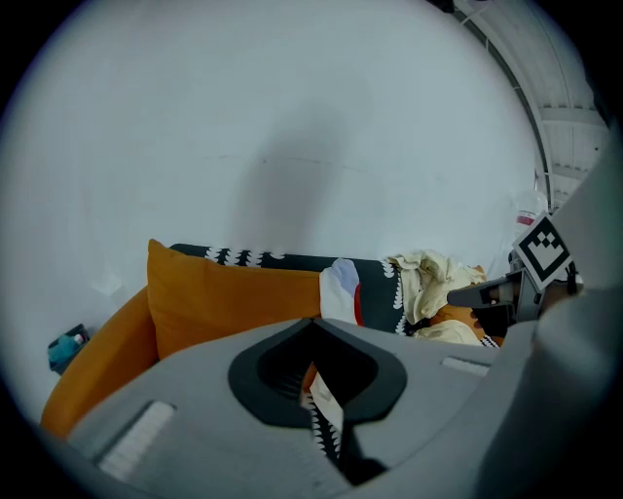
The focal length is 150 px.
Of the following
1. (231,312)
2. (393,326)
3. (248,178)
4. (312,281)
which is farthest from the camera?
(393,326)

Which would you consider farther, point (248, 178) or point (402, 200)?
point (402, 200)

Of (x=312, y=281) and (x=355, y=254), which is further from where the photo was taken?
(x=355, y=254)

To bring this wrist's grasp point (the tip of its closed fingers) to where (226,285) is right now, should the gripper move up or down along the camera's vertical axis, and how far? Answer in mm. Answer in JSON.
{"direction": "down", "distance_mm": 31}

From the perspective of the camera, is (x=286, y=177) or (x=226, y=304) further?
(x=286, y=177)

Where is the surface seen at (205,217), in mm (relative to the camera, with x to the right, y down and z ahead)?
(-339, -97, 412)

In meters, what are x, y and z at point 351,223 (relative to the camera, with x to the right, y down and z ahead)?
(0.139, -0.082, 0.482)

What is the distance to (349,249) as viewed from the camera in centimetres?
51.5

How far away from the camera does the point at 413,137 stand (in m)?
0.40

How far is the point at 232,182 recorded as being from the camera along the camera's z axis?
15.36 inches

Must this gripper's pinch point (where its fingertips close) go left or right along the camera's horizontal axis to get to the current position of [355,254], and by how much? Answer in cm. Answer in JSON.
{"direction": "right", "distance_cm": 15.8}

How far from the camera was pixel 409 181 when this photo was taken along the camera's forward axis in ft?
1.49

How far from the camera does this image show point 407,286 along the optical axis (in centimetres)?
50.9

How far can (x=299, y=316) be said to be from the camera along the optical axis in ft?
0.98

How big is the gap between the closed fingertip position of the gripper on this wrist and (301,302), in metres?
0.22

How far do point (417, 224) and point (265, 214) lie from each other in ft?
1.90

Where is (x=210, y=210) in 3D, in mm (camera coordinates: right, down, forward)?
(-317, -120, 407)

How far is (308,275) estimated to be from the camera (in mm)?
363

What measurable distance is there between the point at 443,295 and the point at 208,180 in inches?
35.15

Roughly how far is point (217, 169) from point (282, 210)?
0.24 meters

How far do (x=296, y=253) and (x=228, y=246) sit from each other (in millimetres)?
231

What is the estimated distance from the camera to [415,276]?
1.654ft

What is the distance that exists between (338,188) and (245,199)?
0.940 feet

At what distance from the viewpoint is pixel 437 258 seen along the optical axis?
17.78 inches

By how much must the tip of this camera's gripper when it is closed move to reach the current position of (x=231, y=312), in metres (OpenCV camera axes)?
(-0.176, 0.083, 0.165)

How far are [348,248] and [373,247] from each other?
4.05 inches

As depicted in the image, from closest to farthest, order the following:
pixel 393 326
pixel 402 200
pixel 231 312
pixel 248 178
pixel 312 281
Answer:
pixel 231 312, pixel 312 281, pixel 248 178, pixel 402 200, pixel 393 326
